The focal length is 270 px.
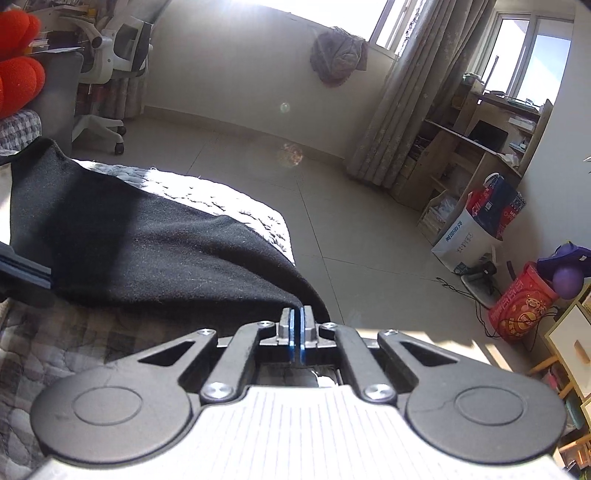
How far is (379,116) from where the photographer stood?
1.75 m

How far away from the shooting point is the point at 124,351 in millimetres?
112

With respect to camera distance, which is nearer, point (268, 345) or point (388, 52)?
point (268, 345)

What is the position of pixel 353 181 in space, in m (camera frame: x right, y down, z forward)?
(0.418, -0.481, 2.003)

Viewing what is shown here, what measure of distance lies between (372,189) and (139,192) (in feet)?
6.50

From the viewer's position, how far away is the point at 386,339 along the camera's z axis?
8.5 cm

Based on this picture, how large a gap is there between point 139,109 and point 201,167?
872mm

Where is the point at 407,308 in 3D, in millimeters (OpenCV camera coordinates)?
(405, 232, 943)

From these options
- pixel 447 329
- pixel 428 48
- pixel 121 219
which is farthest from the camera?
pixel 428 48

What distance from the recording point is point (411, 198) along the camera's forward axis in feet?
6.61

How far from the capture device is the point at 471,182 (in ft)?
4.32

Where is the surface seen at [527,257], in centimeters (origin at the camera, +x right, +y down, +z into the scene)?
(123.0, 6.5, 109.0)

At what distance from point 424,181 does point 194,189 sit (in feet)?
6.71

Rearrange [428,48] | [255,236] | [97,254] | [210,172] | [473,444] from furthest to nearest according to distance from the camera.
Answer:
[428,48] > [210,172] > [255,236] > [97,254] > [473,444]

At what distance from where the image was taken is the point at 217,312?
0.15 m

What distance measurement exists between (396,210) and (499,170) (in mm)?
799

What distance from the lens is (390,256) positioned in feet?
4.04

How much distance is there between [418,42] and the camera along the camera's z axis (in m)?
1.40

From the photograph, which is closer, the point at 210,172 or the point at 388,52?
the point at 210,172

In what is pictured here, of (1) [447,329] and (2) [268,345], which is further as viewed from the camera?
(1) [447,329]

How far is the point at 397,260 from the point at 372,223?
31.9 centimetres

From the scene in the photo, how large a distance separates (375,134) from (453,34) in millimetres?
1116

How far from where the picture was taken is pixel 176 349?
0.08 m
